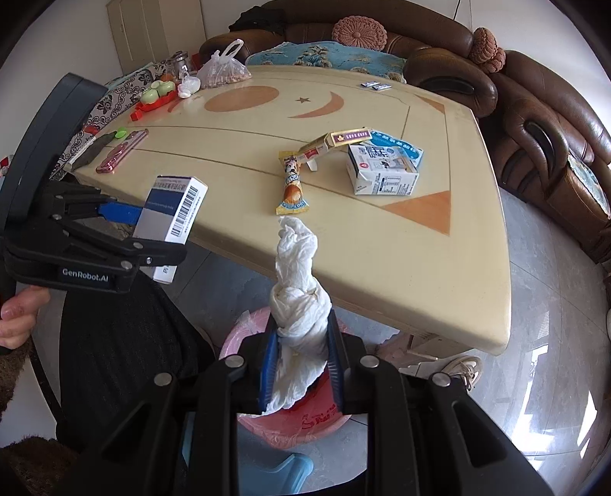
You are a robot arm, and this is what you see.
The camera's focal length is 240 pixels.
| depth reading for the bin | 0.35 metres. |
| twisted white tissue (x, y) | [297, 306] |
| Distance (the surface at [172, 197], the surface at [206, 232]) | 0.13 metres. |
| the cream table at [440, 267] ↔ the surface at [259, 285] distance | 0.60 metres. |
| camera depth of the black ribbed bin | Not visible. |
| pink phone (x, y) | [122, 150] |
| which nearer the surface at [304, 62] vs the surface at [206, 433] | The surface at [206, 433]. |
